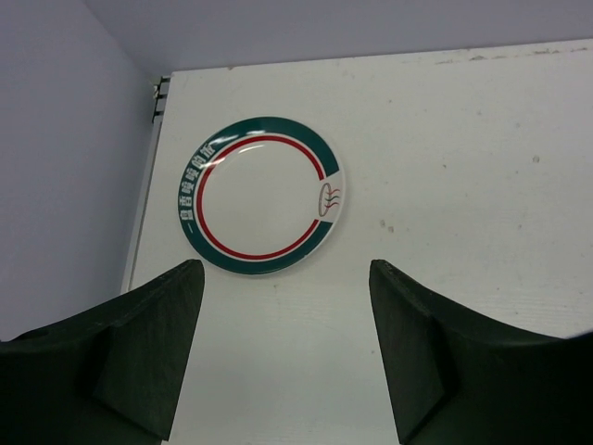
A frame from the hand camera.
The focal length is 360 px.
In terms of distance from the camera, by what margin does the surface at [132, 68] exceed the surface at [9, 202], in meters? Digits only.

0.168

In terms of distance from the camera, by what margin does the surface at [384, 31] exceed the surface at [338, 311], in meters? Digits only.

0.058

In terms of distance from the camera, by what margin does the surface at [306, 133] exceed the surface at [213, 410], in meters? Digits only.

0.068

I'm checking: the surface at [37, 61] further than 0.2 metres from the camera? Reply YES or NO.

YES

